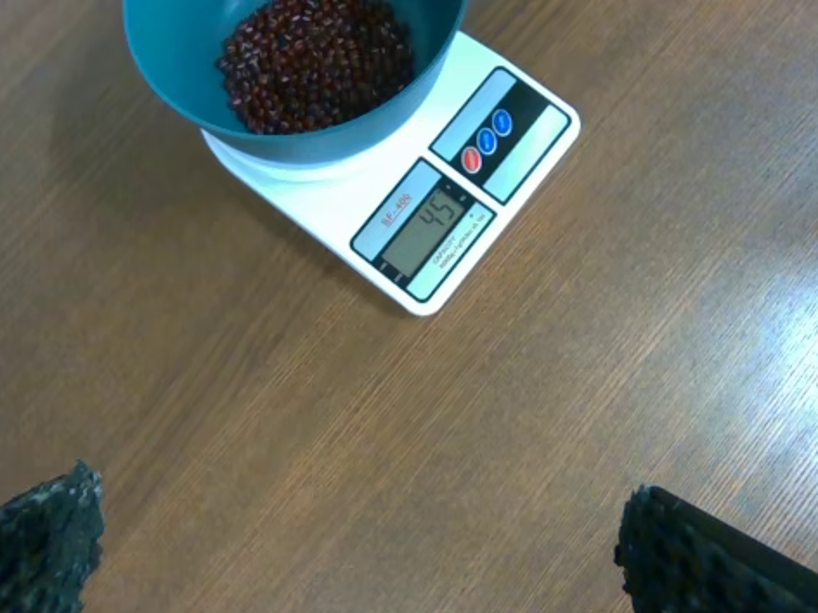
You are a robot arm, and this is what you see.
Along the gripper's pointing direction, the display lies ahead of the fingertips by 24.4 cm.
The display lies to the gripper's right.
